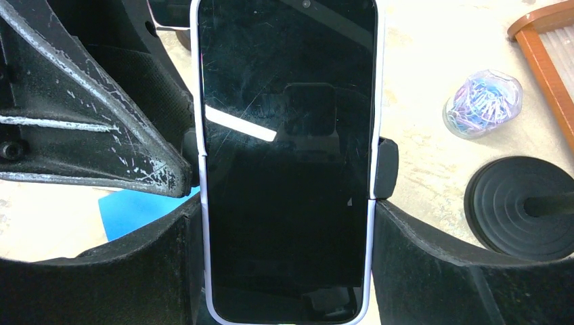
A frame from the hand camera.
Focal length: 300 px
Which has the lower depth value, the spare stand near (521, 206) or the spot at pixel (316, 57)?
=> The spot at pixel (316, 57).
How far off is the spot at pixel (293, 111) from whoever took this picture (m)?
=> 0.12 m.
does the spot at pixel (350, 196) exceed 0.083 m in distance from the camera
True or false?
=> True.
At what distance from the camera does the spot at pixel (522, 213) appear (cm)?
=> 29 cm.
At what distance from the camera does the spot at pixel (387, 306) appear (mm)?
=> 111 mm.
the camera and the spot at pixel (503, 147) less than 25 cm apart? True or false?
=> False.
